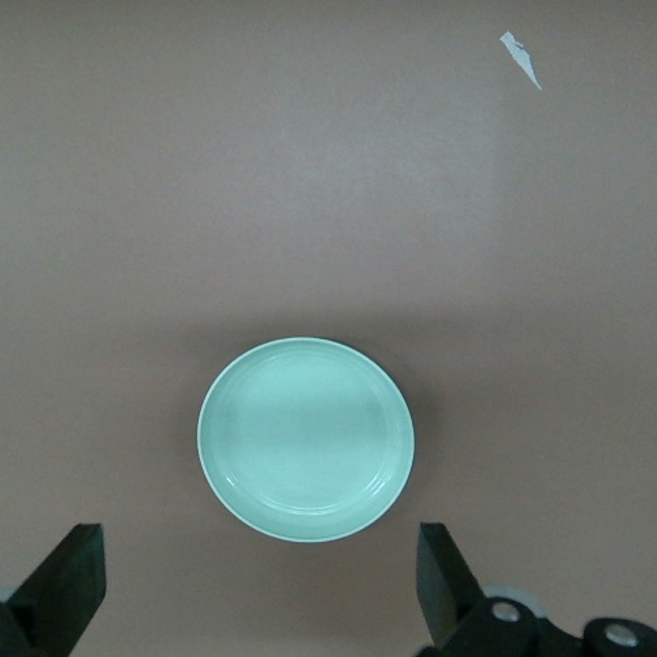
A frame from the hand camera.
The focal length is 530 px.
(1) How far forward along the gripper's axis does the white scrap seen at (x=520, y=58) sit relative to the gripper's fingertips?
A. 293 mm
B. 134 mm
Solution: A. 293 mm
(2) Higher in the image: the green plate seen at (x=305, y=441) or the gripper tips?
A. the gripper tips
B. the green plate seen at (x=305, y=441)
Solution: B. the green plate seen at (x=305, y=441)
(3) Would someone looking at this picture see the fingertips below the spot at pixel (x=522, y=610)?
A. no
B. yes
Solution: A. no
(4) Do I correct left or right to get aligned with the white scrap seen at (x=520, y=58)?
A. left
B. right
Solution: B. right
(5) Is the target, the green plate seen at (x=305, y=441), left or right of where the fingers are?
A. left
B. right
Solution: B. right
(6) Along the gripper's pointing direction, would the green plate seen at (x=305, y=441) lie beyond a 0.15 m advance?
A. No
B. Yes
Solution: B. Yes
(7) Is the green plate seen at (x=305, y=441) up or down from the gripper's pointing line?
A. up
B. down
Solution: B. down
